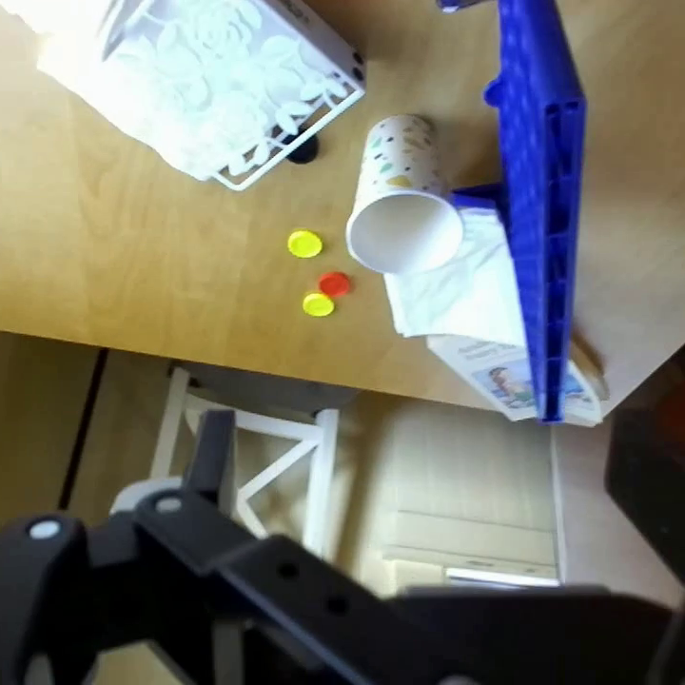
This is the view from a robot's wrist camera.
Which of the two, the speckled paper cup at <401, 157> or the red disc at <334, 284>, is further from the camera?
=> The red disc lies farther out.
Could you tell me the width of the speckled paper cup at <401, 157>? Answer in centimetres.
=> 7.3cm
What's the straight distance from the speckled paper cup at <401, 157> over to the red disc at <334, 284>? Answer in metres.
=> About 0.230m apart.
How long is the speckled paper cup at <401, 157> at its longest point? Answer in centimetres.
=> About 12.6cm.
